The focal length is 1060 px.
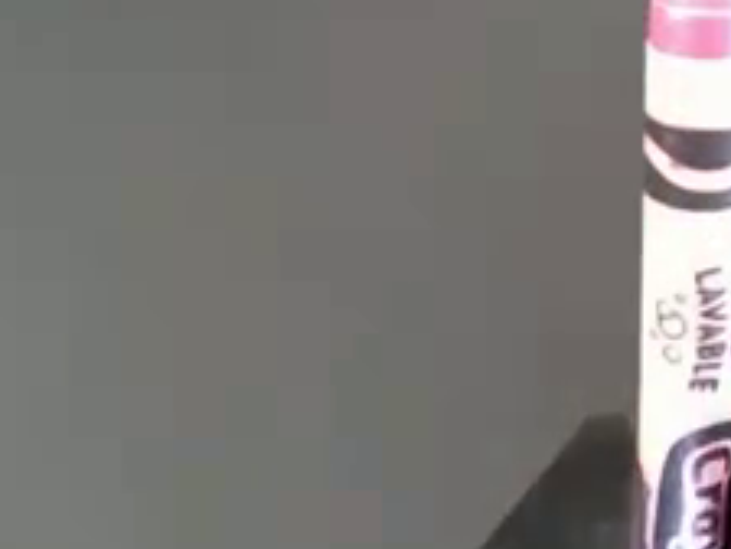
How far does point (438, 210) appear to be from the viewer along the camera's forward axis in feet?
0.86

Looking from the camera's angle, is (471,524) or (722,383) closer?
(722,383)

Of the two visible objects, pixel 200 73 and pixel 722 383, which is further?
pixel 200 73

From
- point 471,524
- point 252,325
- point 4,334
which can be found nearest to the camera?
point 471,524

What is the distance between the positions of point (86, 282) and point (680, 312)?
0.24 metres

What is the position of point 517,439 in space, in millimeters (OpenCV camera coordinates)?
(37, 40, 253)

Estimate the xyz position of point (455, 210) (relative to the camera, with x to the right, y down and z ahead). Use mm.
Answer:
(23, -16, 262)

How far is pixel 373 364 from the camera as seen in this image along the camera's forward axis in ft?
0.88

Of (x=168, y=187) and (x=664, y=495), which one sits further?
(x=168, y=187)

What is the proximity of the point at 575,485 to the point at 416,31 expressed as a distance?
19.9 centimetres

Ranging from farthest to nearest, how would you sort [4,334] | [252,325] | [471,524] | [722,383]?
1. [4,334]
2. [252,325]
3. [471,524]
4. [722,383]

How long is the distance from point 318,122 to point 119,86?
0.06 metres

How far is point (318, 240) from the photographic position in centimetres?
27.5

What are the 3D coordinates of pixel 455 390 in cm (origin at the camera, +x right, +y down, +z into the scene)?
(2.3, 2.8, 25.9)

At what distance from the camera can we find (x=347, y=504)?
0.27m

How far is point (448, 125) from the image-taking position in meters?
0.26

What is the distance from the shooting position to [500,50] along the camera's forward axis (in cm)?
26.0

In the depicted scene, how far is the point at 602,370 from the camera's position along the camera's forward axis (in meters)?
0.25

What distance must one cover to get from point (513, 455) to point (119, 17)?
0.513 ft

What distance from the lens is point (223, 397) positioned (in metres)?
0.28

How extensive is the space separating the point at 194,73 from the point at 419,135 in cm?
6.4

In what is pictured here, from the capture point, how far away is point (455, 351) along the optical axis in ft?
0.85

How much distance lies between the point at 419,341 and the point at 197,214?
0.225 ft
